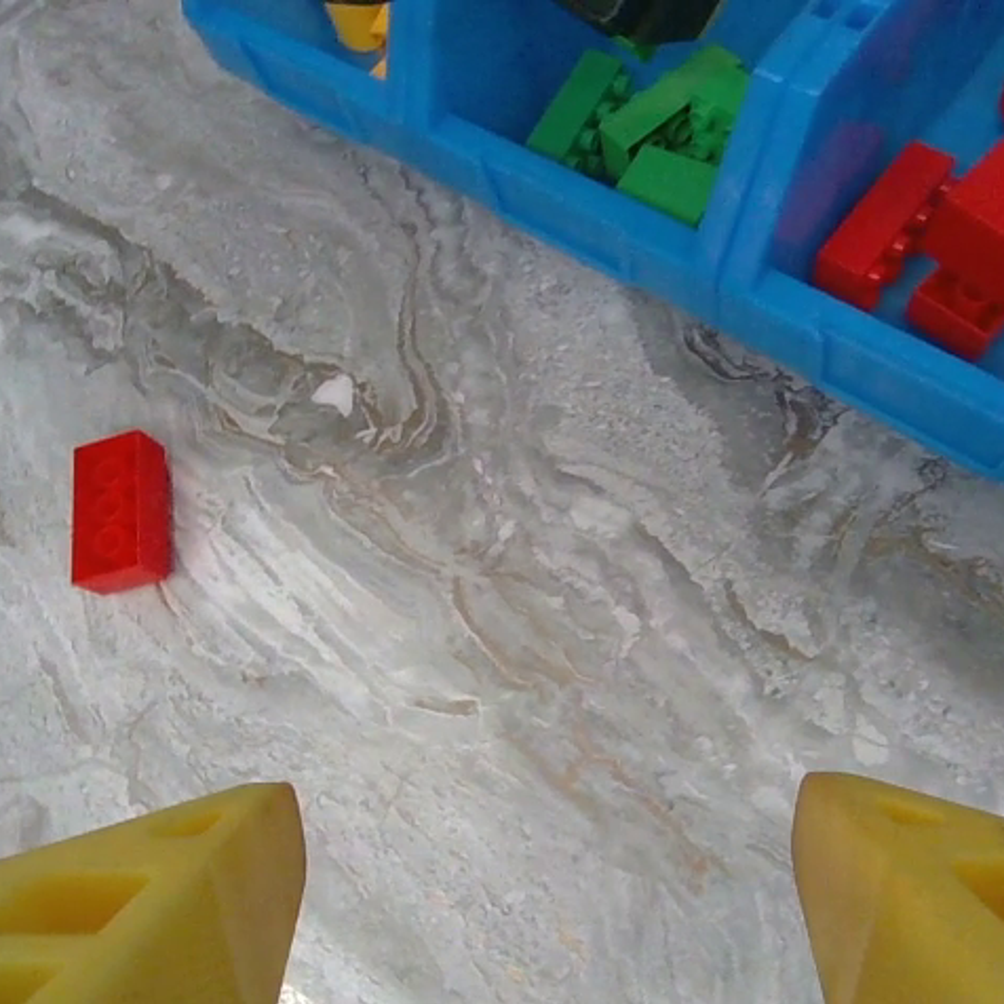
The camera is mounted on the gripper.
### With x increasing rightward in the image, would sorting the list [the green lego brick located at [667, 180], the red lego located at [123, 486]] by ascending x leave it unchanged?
no

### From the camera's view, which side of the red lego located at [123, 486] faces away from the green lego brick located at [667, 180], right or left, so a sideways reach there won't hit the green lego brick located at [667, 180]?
left

